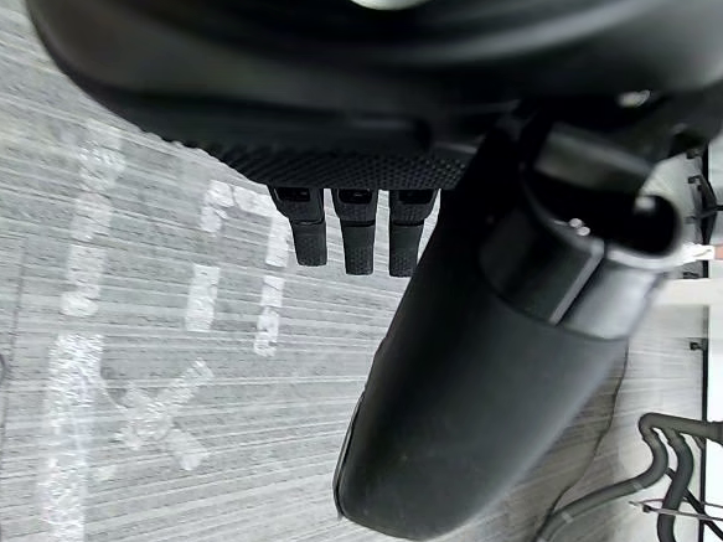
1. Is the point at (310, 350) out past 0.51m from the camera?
yep
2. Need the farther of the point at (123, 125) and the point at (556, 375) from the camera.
point at (123, 125)
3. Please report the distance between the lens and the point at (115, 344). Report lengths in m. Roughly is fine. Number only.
0.56
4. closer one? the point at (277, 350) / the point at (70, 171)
point at (70, 171)
